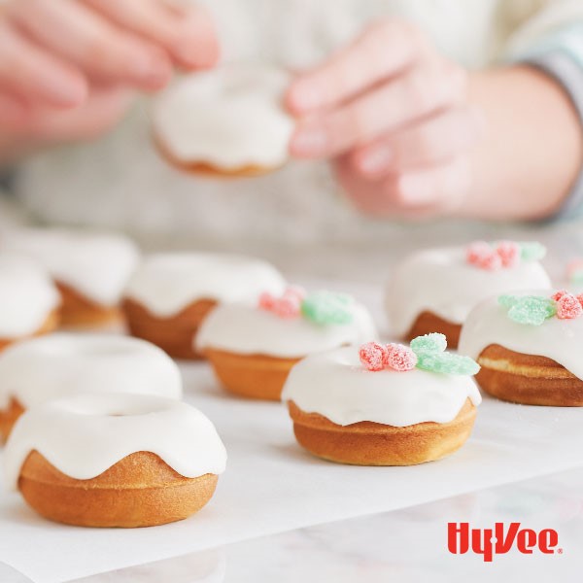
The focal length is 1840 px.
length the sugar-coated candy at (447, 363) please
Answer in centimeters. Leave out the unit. 1.9
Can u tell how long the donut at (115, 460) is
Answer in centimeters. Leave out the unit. 6.5
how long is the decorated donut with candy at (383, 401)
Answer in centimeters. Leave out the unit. 6.0
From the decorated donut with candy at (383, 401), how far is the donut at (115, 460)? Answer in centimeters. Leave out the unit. 8.8
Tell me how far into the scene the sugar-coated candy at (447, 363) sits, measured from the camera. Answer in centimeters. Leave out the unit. 57.3
